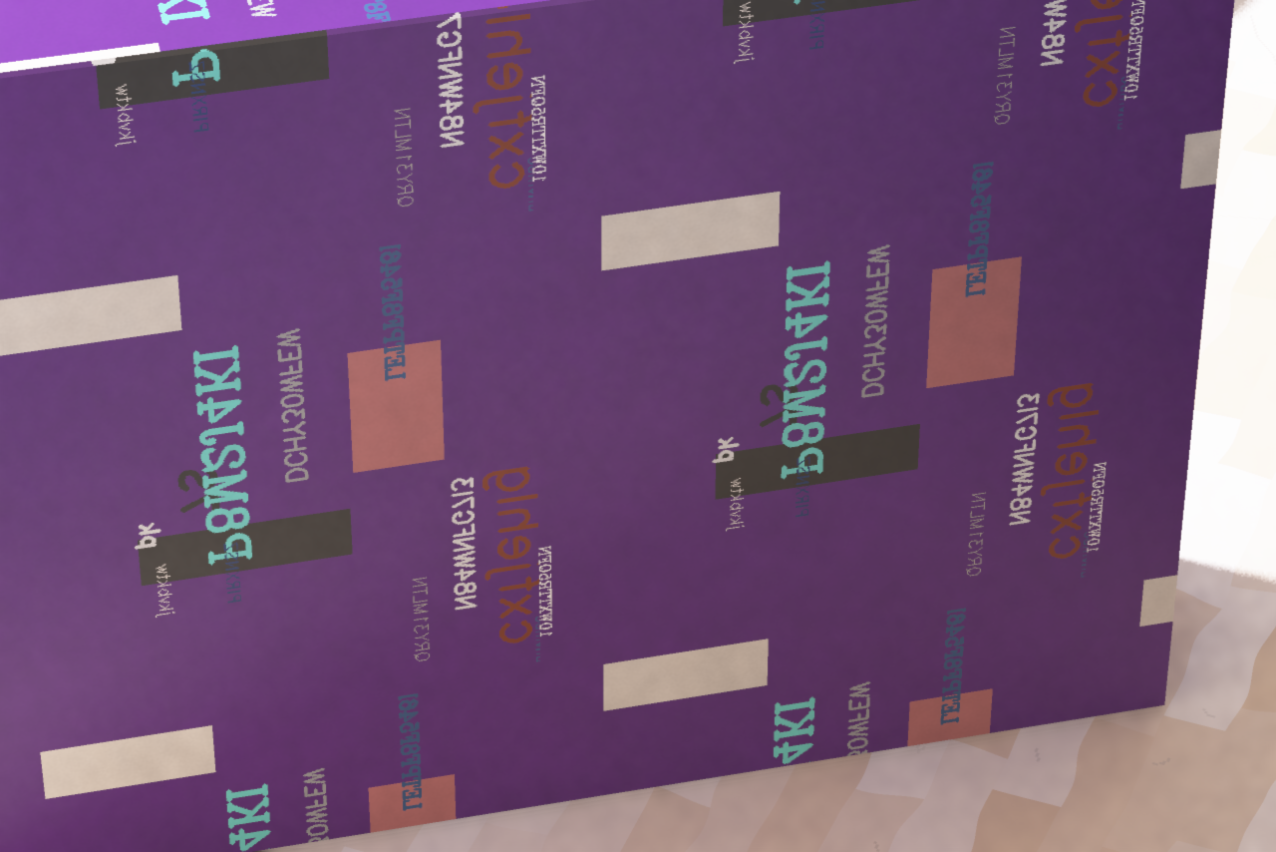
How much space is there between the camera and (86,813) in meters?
1.028

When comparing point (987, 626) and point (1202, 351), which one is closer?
point (987, 626)

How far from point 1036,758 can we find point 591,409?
150 mm

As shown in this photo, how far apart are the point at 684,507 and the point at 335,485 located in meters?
0.076

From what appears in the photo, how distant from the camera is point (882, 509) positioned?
1.024 meters

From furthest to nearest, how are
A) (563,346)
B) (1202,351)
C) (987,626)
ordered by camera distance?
1. (1202,351)
2. (987,626)
3. (563,346)

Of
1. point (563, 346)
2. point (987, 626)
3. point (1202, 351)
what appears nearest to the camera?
point (563, 346)

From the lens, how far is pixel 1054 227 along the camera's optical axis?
3.232 feet

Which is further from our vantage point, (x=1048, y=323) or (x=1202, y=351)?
(x=1202, y=351)

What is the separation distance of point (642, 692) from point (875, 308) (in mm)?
109

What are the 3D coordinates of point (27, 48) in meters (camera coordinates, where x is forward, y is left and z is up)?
(0.909, 0.115, 0.071)

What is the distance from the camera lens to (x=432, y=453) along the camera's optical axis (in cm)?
98.6

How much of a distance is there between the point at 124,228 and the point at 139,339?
0.028 m

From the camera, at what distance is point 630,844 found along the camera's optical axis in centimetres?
105.0

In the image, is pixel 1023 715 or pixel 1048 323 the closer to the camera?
pixel 1048 323

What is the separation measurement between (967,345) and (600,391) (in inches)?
3.08

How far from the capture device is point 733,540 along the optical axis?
102.0 cm

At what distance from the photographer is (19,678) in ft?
3.279

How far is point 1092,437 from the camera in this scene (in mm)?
1025

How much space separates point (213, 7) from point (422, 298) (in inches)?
3.06

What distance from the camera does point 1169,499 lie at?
3.418 feet

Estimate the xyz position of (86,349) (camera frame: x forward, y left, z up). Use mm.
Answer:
(948, 109, 15)

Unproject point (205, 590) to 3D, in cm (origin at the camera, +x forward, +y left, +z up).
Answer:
(99.5, 8.9, -3.4)
